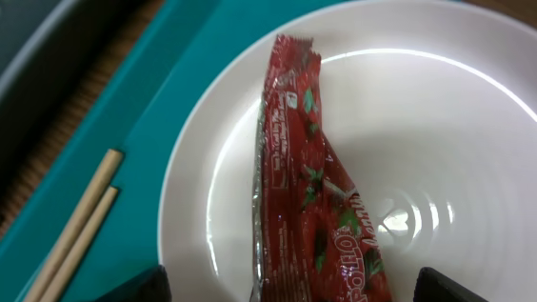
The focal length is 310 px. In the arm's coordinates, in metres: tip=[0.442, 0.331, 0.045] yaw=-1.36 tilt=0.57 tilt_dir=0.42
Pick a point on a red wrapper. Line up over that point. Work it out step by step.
Red wrapper: pixel (322, 301)
Spot straight below the gripper: (297, 271)
Error right in the image ≈ 0.009 m
Error up in the image ≈ -0.011 m
Image right, in the arm's axes = (cos(yaw), sin(yaw)) = (cos(-1.36), sin(-1.36)) = (0.209, -0.978)
Image up, in the arm's axes = (-sin(yaw), cos(yaw)) = (0.978, 0.209)
Move = error right × image right + error up × image up = 0.009 × (0.209, -0.978) + (-0.011) × (0.978, 0.209) = (-0.009, -0.011) m
New position = tip + move = (0.442, 0.331) + (-0.009, -0.011) = (0.433, 0.320) m
Length of the move = √((-0.009)² + (-0.011)²) = 0.014 m
Already lined up (within 0.02 m)? 0.014 < 0.02, so yes
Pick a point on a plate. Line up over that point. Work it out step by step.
Plate: pixel (461, 98)
Spot straight below the gripper: (297, 271)
Error right in the image ≈ 0.068 m
Error up in the image ≈ 0.070 m
Image right, in the arm's axes = (cos(yaw), sin(yaw)) = (cos(-1.36), sin(-1.36)) = (0.209, -0.978)
Image up, in the arm's axes = (-sin(yaw), cos(yaw)) = (0.978, 0.209)
Move = error right × image right + error up × image up = 0.068 × (0.209, -0.978) + 0.070 × (0.978, 0.209) = (0.083, -0.052) m
New position = tip + move = (0.442, 0.331) + (0.083, -0.052) = (0.525, 0.279) m
Length of the move = √(0.083² + (-0.052)²) = 0.098 m
Already lined up (within 0.02 m)? 0.098 ≥ 0.02, so no
